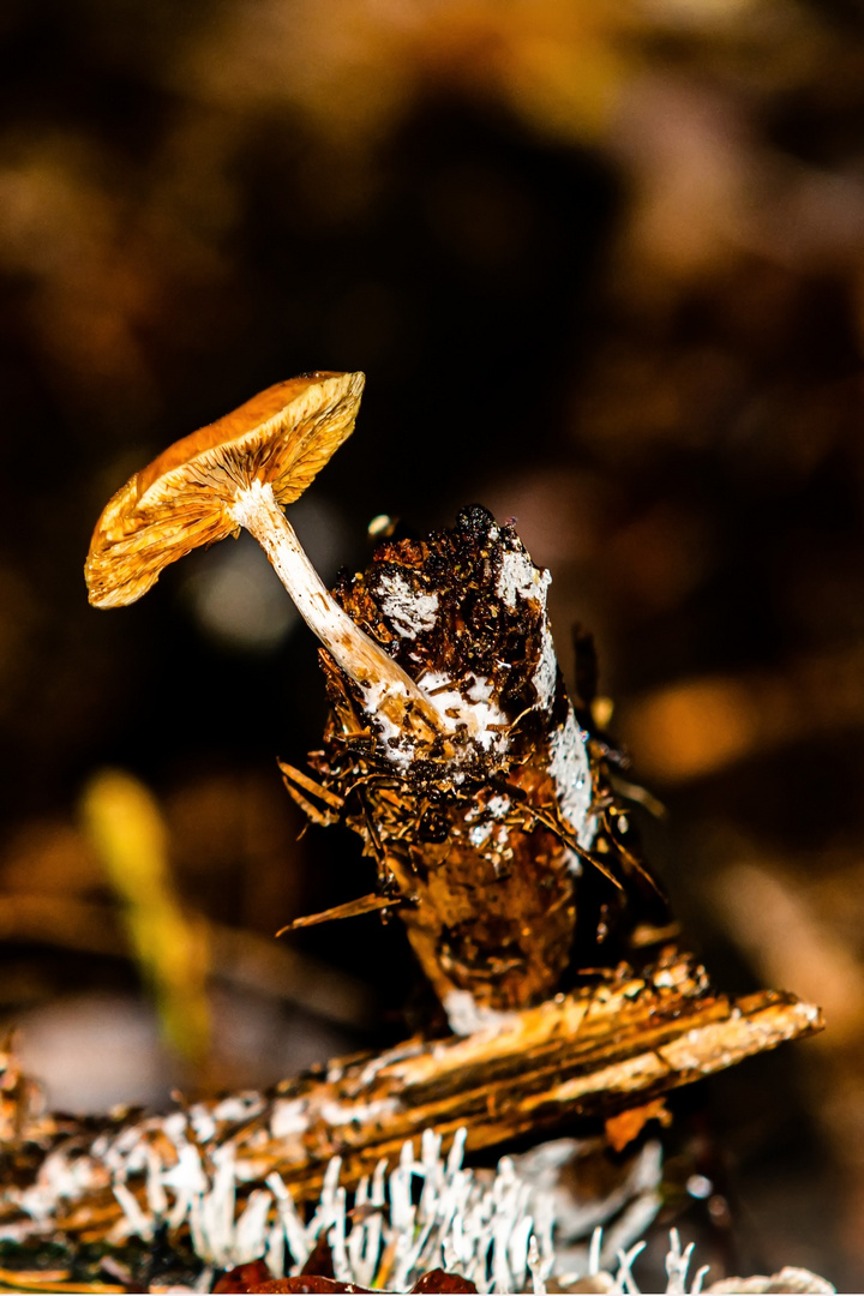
real length of the mushroom stem ... 2.2 cm.
the decaying wood at pixel [485, 786] max extent ... 3.5 cm.
the decaying wood at pixel [485, 786] camera depth ... 6.2 cm.
